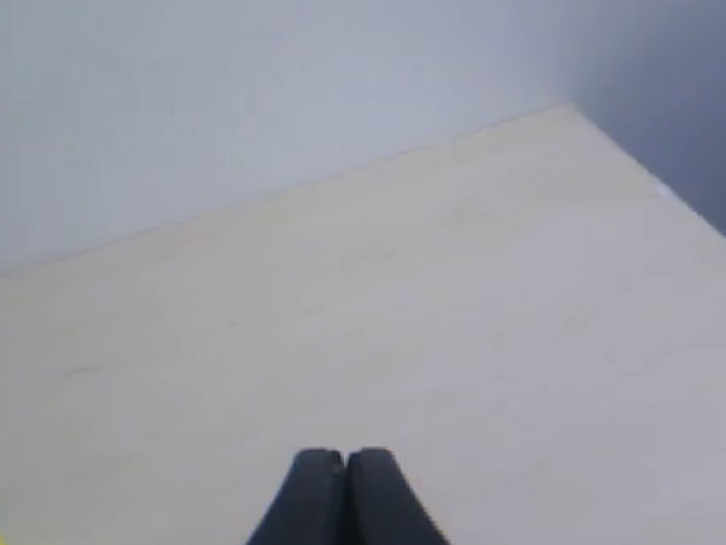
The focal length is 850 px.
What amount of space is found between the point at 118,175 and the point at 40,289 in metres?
0.113

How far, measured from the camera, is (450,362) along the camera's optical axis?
1.879 ft

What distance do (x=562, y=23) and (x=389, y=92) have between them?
162mm

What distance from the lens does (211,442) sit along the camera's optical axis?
21.40 inches

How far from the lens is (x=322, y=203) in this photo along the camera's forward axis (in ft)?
2.415

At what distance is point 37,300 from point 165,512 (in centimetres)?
25.6

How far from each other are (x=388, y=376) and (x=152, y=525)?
0.175 m

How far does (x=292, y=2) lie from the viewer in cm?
65.0

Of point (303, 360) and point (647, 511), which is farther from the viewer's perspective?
point (303, 360)

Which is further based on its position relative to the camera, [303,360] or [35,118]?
[35,118]

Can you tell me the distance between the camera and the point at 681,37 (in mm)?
799

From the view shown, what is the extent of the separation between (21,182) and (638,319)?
1.559 ft

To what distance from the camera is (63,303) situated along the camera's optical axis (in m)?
0.673

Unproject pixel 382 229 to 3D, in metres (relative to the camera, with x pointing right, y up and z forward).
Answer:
(0.016, 0.035, 0.697)

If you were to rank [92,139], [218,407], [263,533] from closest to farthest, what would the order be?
[263,533] → [218,407] → [92,139]

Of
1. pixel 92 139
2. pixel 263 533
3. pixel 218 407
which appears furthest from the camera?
pixel 92 139

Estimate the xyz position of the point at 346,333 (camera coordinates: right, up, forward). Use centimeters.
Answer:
(-1.2, -4.3, 60.7)

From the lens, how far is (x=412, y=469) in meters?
0.508

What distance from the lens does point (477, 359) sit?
571 mm

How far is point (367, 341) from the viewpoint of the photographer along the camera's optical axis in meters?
0.597

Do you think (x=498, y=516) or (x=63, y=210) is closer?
(x=498, y=516)

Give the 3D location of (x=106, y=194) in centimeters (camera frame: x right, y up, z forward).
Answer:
(-21.2, 6.4, 70.0)

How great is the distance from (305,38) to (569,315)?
296 mm
